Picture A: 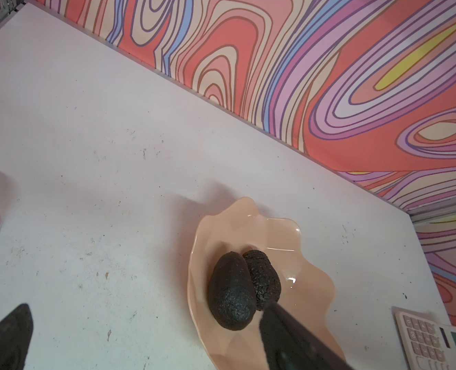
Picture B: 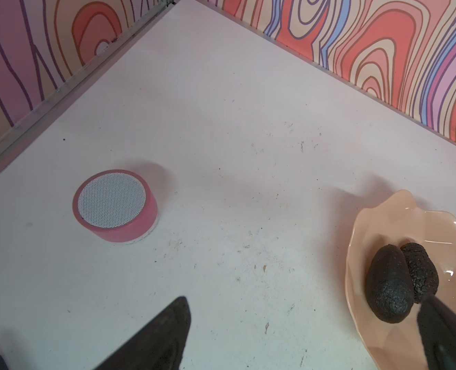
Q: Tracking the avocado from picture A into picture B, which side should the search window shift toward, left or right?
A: right
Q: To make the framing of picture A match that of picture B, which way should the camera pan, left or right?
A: left
